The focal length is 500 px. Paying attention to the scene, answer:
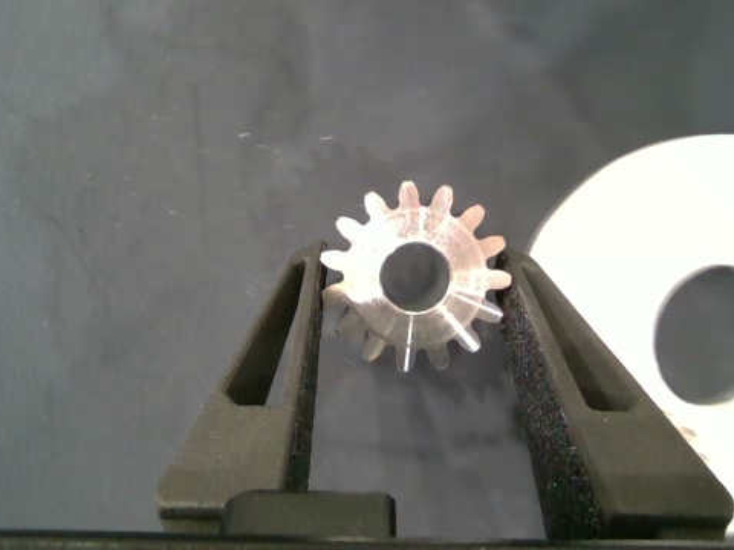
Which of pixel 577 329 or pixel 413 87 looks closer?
pixel 577 329

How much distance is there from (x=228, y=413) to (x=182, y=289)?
11.3 cm

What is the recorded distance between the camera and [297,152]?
0.174 m

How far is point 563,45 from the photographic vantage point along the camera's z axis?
172 millimetres

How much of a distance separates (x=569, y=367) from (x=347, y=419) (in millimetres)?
104

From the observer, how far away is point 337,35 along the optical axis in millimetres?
172

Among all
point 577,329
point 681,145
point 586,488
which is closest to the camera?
point 586,488

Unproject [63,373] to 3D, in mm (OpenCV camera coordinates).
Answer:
(-110, 36, 178)

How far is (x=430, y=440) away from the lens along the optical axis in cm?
18.0

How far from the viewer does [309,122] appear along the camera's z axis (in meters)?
0.173

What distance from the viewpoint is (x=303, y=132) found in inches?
6.83

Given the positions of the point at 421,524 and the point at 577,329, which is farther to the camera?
the point at 421,524

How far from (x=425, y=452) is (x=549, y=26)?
6.22 inches

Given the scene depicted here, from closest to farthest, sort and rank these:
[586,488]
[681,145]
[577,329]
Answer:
[586,488]
[577,329]
[681,145]

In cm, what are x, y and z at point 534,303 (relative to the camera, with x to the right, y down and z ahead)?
(3.4, 0.6, 10.0)

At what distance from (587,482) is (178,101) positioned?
16.9 cm

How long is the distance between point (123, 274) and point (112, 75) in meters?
0.070

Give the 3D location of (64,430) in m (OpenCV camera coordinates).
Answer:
(-0.110, 0.057, 0.179)

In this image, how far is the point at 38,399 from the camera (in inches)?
7.04

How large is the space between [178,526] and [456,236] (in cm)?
7.5

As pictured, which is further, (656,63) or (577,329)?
(656,63)

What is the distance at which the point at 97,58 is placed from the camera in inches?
6.80

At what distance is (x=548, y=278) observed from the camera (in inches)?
4.12
